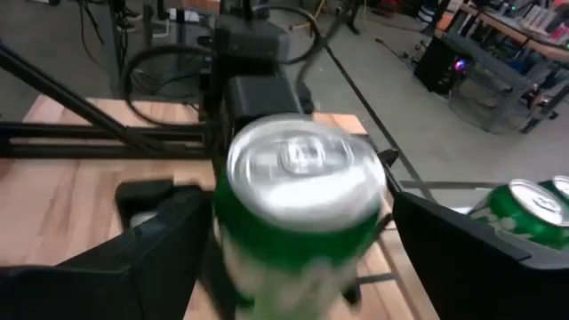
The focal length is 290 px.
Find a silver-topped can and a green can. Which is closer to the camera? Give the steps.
Silver-topped can: at (300, 188), depth ≈ 9.0 cm
Green can: at (520, 208), depth ≈ 25.8 cm
Depths: 9.0 < 25.8
Closer to the camera: silver-topped can
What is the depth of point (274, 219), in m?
0.084
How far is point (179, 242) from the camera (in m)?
0.078
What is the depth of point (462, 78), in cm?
311.3
